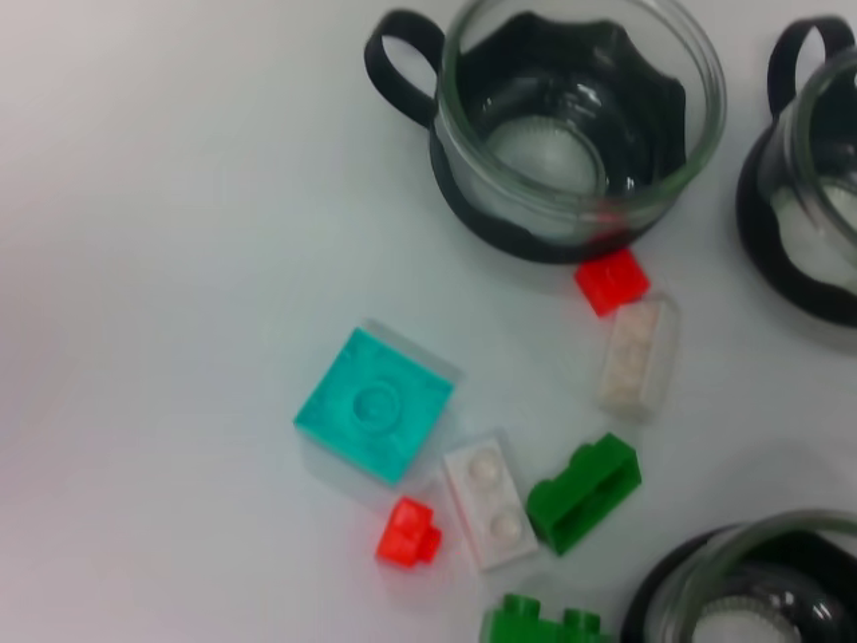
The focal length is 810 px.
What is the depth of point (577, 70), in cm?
25.0
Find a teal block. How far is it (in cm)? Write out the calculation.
Position in the image: (376, 405)
Endpoints: (325, 376), (426, 437)
Apparent span = √((426 − 325)² + (437 − 376)²) = 118 px
Real span ≈ 3.2 cm
Distance = focal length × real span / apparent span = 810 × 3.2 / 118 = 22.0 cm
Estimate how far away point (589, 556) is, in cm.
22.1
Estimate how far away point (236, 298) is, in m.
0.23
